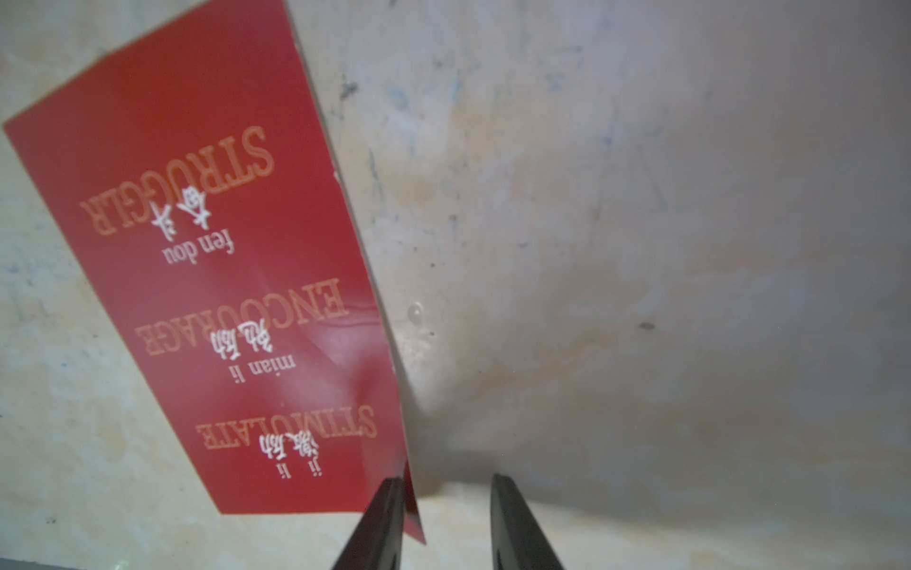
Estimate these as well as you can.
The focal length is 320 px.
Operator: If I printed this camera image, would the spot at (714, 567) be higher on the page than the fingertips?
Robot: No.
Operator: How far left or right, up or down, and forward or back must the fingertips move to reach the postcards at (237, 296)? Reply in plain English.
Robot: It needs 6.2cm to the left, 4.8cm up and 1.9cm forward.
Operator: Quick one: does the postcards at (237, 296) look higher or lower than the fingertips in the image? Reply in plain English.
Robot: In the image, the postcards at (237, 296) appears higher than the fingertips.
